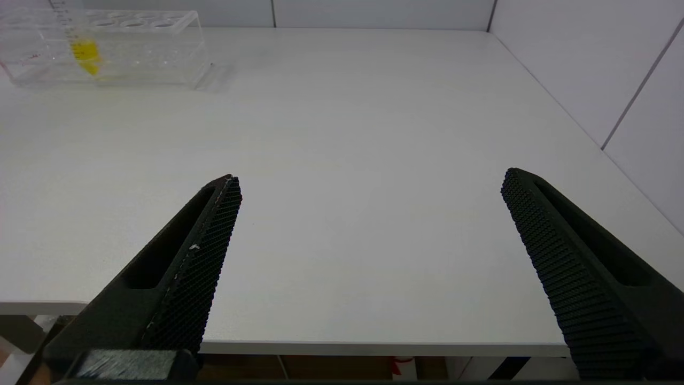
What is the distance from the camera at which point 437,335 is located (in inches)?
9.52

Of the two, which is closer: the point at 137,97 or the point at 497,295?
the point at 497,295

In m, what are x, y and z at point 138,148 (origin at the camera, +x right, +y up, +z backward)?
(-0.238, 0.056, -0.398)

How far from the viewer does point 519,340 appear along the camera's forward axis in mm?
241

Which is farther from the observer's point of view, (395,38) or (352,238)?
(395,38)

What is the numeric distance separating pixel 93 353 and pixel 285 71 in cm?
54.6

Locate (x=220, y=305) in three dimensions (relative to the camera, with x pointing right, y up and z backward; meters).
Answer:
(-0.092, -0.080, -0.258)

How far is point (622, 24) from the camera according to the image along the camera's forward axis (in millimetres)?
364

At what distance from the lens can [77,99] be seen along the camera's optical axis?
0.477 metres

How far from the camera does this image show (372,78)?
0.537 meters

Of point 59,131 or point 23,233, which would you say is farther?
point 59,131

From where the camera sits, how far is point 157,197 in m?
0.340

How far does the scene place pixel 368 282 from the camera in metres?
0.272

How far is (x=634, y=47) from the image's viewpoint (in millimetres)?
349

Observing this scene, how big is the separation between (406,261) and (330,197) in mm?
100

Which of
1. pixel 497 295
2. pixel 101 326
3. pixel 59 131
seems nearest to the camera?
pixel 101 326

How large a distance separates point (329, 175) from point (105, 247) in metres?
0.213

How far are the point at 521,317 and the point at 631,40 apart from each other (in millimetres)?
312

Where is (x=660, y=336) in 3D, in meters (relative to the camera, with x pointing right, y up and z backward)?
(0.058, -0.026, -0.064)

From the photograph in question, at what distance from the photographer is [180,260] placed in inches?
3.32

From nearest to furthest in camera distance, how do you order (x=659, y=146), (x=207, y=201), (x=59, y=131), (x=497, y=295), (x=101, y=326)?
(x=101, y=326), (x=207, y=201), (x=497, y=295), (x=659, y=146), (x=59, y=131)

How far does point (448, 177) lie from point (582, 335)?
29.4 centimetres

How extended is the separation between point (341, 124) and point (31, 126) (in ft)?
1.250
